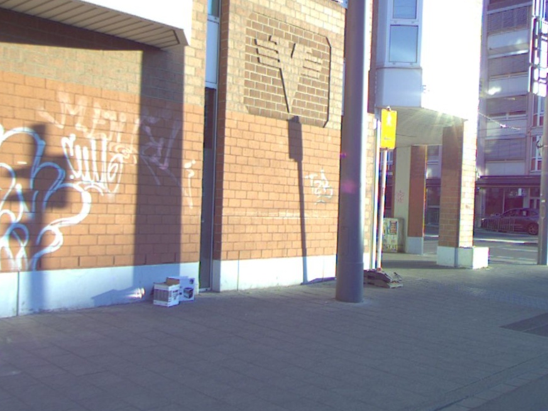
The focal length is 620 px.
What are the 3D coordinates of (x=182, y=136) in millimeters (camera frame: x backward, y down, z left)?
(-8541, -911, 1267)

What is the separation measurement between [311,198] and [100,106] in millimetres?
4301

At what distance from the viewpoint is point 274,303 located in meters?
8.56

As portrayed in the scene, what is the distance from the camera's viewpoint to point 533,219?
3965 centimetres

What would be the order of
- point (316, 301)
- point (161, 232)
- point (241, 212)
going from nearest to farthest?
point (161, 232) → point (316, 301) → point (241, 212)

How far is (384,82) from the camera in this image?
12297 mm

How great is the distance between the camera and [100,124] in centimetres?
754

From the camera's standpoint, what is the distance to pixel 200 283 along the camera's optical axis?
350 inches

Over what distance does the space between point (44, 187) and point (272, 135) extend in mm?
3984

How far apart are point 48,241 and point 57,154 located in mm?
985

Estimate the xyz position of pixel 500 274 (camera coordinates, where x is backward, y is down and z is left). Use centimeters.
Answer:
(-1323, 137, -463)

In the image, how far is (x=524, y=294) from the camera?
428 inches

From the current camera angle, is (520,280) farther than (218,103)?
Yes

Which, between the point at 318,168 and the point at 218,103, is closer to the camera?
the point at 218,103

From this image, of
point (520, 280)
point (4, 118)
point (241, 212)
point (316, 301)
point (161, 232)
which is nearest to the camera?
point (4, 118)

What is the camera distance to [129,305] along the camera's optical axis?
760 centimetres

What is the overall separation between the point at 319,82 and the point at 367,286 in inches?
135

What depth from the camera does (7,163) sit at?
262 inches

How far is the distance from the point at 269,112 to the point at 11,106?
424 centimetres

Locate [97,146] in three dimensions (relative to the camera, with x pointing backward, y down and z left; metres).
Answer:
(-7.50, -0.69, 2.17)

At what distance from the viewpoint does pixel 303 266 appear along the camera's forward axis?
10.6m

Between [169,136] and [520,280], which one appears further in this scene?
[520,280]

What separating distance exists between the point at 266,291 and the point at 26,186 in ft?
12.9
